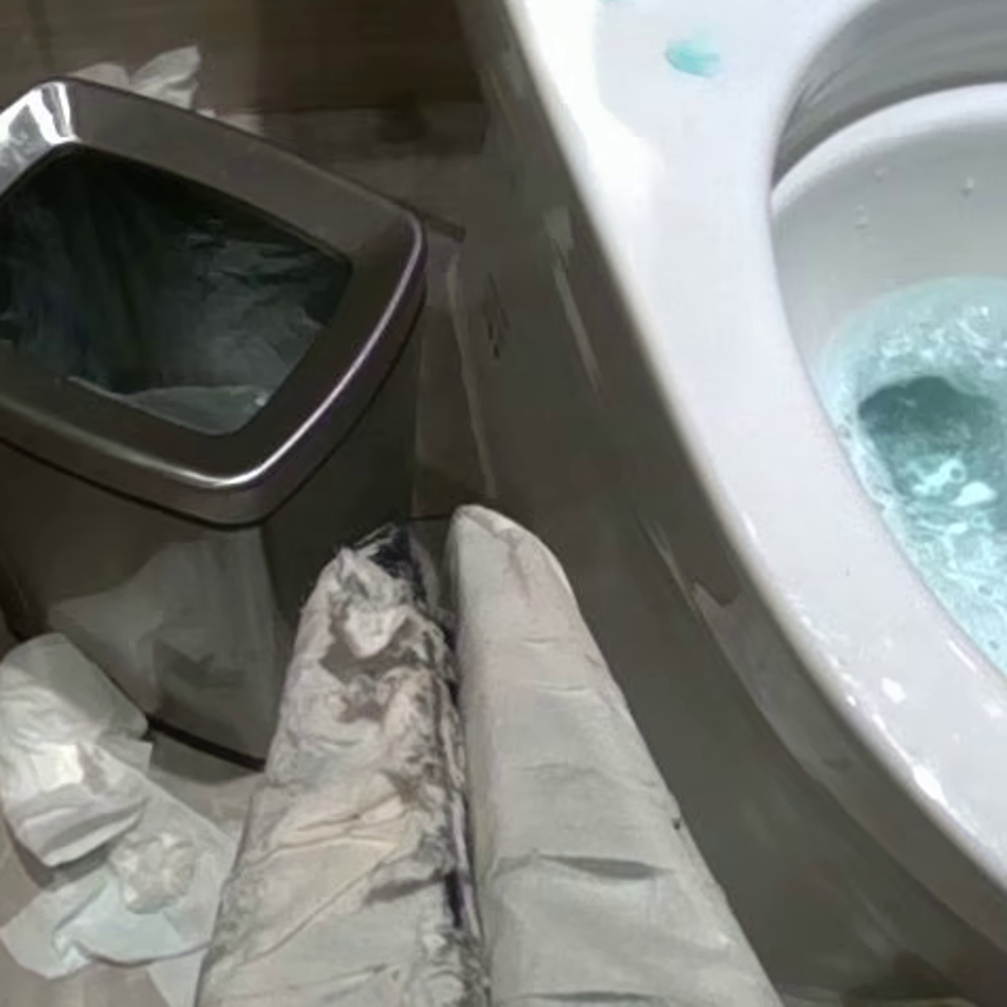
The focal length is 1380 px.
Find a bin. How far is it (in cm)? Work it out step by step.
Position in the image: (134, 296)
Endpoints: (4, 612), (275, 147)
Span in the image = √((275 - 4)² + (612 - 147)²) = 538 px
True span ≈ 28.9 cm
Depth = focal length × true span / span in the image = 1380 × 28.9 / 538 = 74.1 cm
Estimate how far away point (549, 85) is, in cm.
48.2
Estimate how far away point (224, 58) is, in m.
1.038
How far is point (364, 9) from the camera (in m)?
1.004
